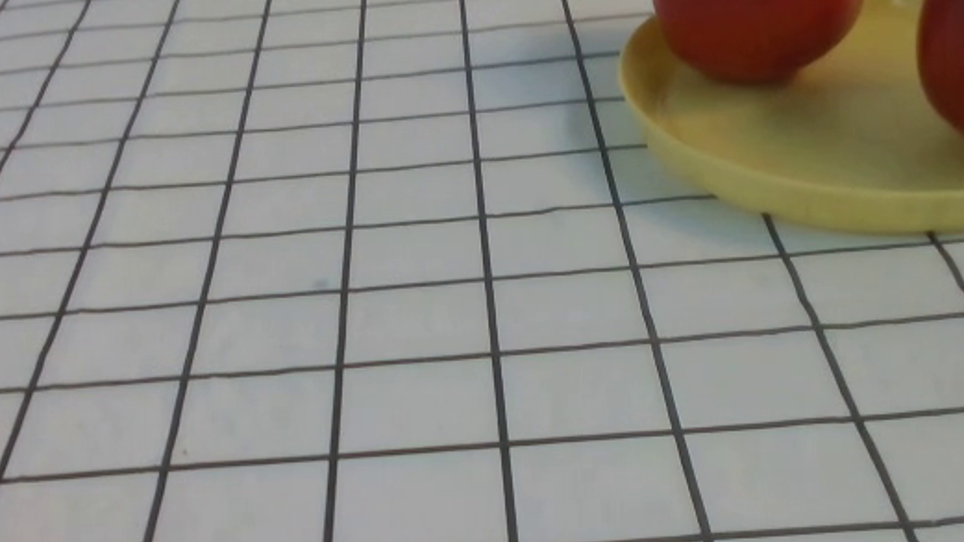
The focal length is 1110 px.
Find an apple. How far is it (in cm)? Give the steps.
Pixel: (750, 24)
Edges: (661, 24), (852, 24)
Apparent size = 852 - 661 = 191 px
Physical size ≈ 6.8 cm
Distance = focal length · physical size / apparent size = 1110 · 6.8 / 191 = 39.5 cm
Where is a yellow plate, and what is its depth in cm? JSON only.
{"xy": [844, 148], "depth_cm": 40.2}
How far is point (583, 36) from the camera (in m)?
0.498
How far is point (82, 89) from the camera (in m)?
0.515
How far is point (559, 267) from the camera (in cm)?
37.1
